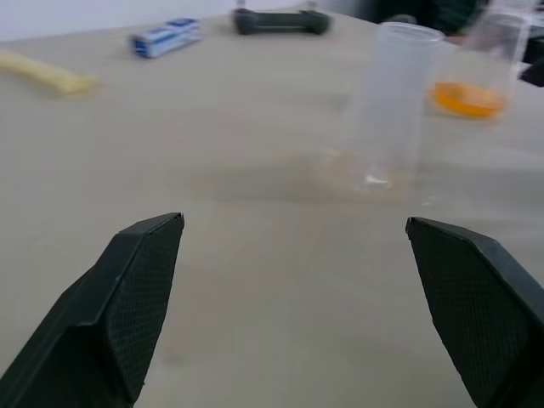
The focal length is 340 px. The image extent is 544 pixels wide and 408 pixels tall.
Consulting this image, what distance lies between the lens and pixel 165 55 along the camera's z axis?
0.552 meters

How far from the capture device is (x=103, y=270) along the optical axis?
64 mm

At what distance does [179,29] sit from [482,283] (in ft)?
2.093

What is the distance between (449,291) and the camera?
7.9cm

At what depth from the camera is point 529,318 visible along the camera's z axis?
0.057 metres

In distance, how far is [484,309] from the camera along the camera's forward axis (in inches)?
2.63

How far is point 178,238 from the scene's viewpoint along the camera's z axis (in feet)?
0.331

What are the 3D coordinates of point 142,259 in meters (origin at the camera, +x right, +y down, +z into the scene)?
(-0.027, 0.012, 0.069)

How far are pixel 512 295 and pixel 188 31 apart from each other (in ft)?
2.176

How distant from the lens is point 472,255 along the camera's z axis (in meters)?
0.071

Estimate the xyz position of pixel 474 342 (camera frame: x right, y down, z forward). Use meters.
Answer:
(0.043, 0.029, 0.069)

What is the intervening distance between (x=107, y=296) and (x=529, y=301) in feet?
0.245

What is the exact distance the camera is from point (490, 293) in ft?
0.214

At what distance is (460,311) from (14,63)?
0.567 meters

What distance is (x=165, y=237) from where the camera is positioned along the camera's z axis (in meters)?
0.085

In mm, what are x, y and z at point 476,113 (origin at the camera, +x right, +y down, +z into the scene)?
(274, -121, 440)
